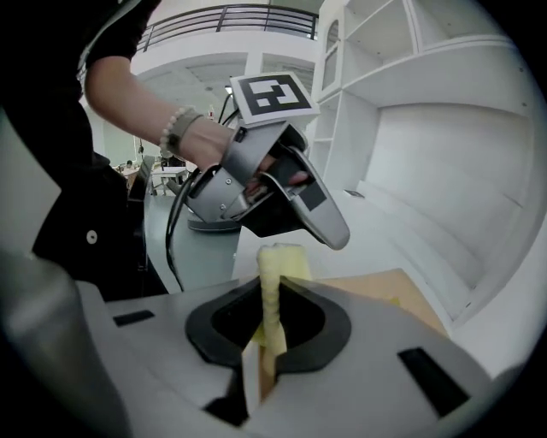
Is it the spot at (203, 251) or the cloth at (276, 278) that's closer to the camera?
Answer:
the cloth at (276, 278)
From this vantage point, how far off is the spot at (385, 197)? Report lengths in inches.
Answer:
18.8 in
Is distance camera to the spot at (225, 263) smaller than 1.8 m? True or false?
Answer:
true
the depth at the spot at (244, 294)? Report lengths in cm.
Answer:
5.9 cm
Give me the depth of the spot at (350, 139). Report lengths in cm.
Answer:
53.5 cm
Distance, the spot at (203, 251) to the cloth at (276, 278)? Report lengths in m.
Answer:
1.268 m
